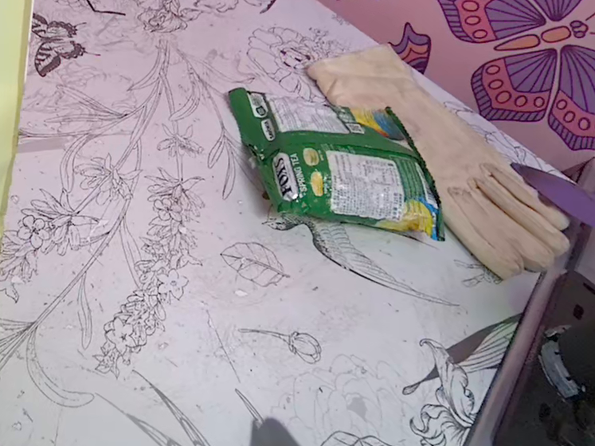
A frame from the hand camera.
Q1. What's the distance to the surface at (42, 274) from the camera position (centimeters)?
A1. 31.3

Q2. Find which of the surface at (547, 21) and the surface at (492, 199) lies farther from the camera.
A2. surface at (547, 21)

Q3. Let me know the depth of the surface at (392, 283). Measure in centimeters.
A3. 46.0

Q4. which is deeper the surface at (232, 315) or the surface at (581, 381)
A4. surface at (581, 381)

